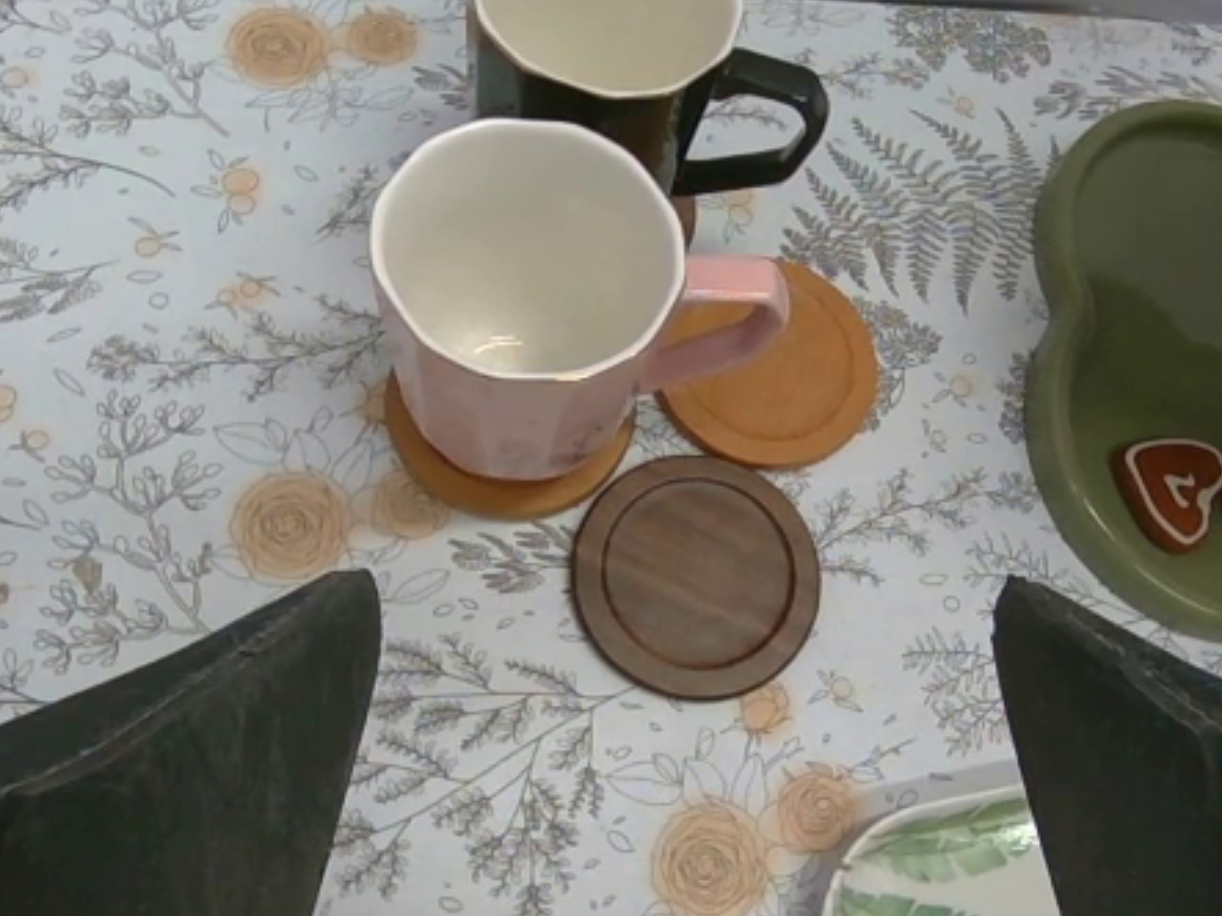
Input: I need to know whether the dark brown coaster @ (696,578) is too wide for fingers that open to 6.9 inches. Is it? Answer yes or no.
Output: no
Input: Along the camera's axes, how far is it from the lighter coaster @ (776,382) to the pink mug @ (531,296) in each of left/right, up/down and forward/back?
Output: left 3.4 inches, up 1.0 inches, back 1.9 inches
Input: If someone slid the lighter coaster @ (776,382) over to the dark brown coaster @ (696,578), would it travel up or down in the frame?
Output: down
